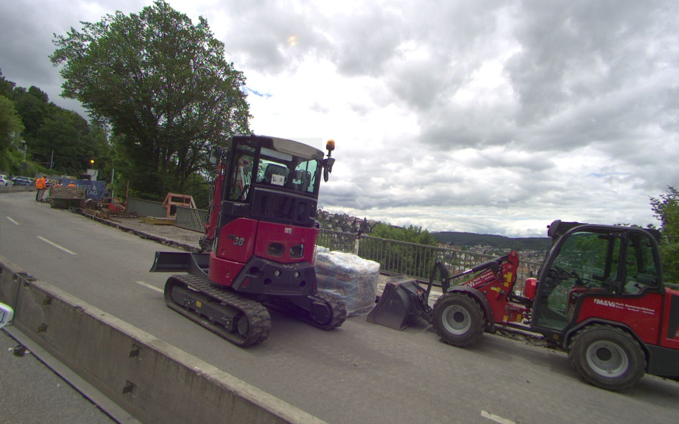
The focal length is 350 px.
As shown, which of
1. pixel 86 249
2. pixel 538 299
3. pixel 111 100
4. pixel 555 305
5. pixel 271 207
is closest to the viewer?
pixel 271 207

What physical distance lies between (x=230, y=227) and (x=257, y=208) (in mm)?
475

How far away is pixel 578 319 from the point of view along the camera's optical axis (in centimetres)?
464

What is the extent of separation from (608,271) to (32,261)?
978 centimetres

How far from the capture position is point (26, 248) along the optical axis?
7.92 m

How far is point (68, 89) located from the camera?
20.0 metres

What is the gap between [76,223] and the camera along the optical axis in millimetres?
15294

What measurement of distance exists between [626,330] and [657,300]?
1.75ft

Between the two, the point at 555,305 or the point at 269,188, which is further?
the point at 555,305

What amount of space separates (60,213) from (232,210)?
64.3 ft

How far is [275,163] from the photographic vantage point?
4.35m

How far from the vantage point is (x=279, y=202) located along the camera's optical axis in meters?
4.54

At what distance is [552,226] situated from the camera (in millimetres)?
4709

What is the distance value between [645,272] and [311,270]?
4.30 m

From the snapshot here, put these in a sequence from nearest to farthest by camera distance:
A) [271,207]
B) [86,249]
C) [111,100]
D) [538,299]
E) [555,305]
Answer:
1. [271,207]
2. [555,305]
3. [538,299]
4. [86,249]
5. [111,100]

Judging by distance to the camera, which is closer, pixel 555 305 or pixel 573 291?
pixel 555 305

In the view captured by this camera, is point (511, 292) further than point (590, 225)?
Yes

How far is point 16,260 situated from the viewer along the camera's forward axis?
21.7 ft

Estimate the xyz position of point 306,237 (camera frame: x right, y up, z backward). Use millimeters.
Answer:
(-466, -213, -4682)

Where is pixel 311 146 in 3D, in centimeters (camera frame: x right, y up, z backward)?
(-39, 95, -456)

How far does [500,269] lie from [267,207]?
356 centimetres

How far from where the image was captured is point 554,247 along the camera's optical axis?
5.53m

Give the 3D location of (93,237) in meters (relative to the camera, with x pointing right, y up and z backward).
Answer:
(-8.16, -0.50, -11.48)
